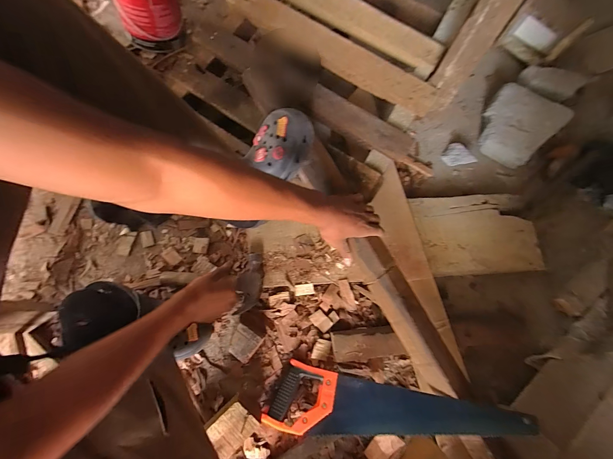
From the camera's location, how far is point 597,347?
573 millimetres

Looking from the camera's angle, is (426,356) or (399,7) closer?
(426,356)

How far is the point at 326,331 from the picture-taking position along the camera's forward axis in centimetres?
60.2

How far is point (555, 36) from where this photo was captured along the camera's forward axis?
0.776 meters

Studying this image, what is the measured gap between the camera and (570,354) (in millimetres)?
590

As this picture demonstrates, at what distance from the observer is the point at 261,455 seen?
1.760ft

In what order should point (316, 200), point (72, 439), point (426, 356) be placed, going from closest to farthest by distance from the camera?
point (72, 439)
point (316, 200)
point (426, 356)

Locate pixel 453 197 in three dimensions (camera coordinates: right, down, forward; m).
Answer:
(0.353, -0.077, 0.693)

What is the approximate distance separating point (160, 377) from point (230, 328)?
0.177 meters

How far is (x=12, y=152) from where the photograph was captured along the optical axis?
180mm

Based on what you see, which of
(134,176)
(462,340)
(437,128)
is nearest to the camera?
(134,176)

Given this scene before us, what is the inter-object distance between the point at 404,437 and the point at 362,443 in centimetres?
8.5

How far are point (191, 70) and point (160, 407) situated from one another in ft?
2.157

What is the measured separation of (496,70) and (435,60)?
15.98 inches

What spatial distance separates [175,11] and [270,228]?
2.028ft

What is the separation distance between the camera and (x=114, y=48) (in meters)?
0.277

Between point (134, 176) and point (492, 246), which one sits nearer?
point (134, 176)

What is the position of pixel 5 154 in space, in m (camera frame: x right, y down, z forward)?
(-0.186, -0.047, 0.178)

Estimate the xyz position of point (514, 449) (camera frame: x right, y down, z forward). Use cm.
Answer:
(38.2, 40.5, 53.1)

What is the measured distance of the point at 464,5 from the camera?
0.623 meters

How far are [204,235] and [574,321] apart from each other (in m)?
0.827

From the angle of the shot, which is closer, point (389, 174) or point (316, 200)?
point (316, 200)

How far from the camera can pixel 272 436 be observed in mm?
552
